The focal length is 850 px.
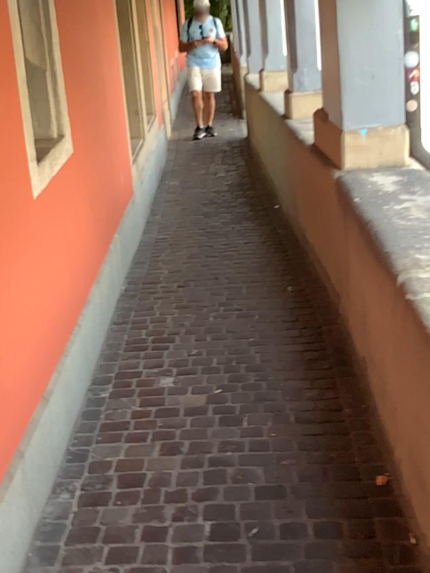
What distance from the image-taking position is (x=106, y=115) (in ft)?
15.2

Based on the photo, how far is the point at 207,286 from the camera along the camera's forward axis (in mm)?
4627

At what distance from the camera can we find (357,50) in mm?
3900

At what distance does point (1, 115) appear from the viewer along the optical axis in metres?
2.46

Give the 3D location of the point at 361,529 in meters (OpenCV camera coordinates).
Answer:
(0.41, 0.68, 2.45)

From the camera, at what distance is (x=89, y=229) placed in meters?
3.96

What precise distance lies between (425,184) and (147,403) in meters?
1.40

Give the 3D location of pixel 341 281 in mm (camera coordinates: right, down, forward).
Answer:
(560, -21, 3820)

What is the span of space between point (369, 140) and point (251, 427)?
1.61 metres

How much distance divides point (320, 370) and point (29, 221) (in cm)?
139

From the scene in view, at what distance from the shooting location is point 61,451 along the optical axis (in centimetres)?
286

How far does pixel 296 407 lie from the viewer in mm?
3209

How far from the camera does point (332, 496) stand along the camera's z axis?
261 cm

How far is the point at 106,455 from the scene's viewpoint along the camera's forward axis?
295 cm

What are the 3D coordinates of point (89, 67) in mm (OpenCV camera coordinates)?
(-624, -1093, 4222)
